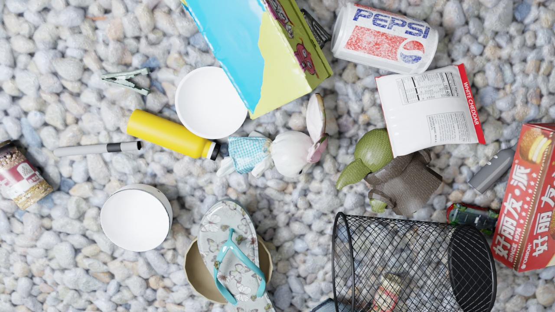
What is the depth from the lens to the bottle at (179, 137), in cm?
63.6
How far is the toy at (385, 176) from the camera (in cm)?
63.4
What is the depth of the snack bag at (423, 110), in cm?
60.0
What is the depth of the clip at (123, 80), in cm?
61.8
